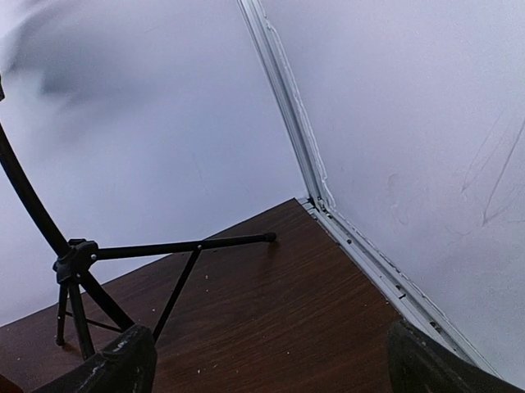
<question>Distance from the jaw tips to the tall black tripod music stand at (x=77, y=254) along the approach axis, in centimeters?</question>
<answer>13.7 cm.</answer>
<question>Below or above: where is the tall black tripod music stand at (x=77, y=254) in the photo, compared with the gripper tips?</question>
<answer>Above.</answer>
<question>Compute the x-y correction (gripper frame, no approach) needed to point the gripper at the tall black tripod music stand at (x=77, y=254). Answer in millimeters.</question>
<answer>Left 202 mm; down 68 mm.</answer>
